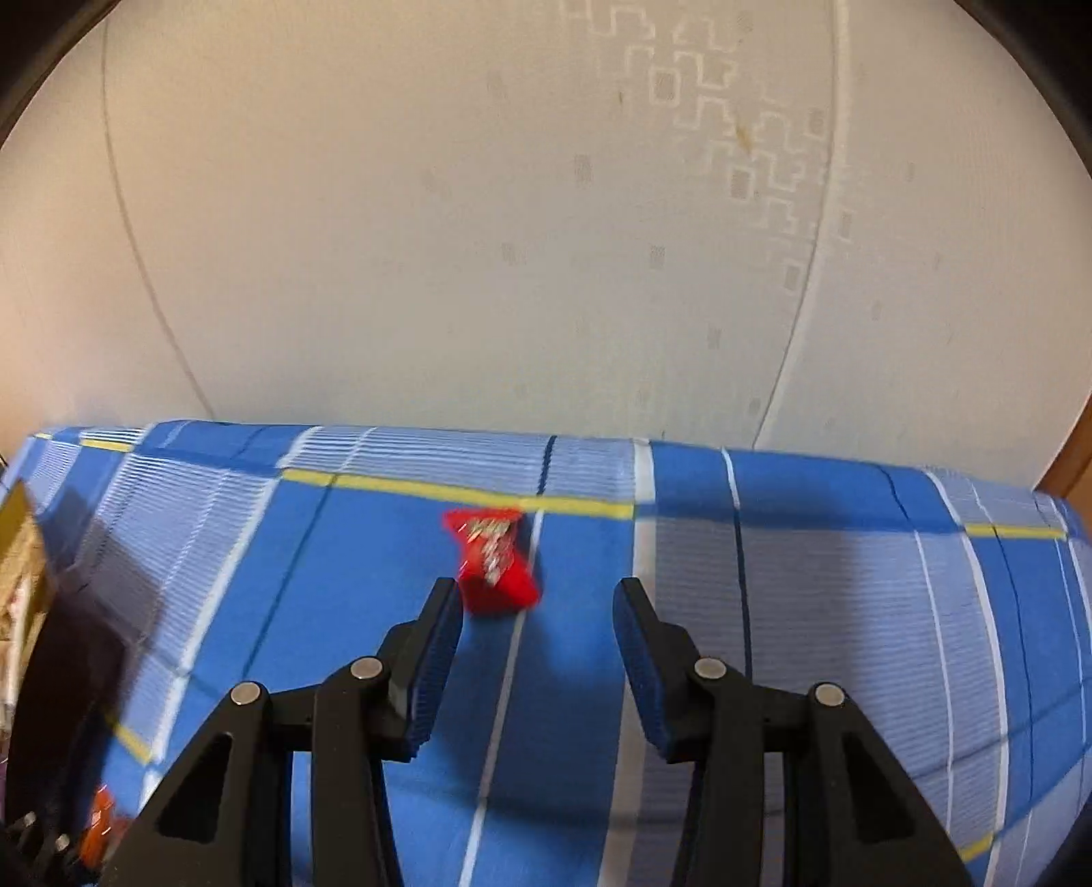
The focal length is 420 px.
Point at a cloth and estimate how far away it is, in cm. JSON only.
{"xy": [818, 600], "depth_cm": 12.3}
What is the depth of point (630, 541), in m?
0.149
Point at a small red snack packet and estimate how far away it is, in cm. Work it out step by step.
Location: (494, 562)
Edge pixels: (458, 567), (524, 551)
Apparent size = sqrt((524 - 458)^2 + (567 - 551)^2) = 68 px
Physical size ≈ 2.3 cm
Distance = focal length * physical size / apparent size = 420 * 2.3 / 68 = 14.2 cm
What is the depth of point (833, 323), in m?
0.154
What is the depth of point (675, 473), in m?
0.167
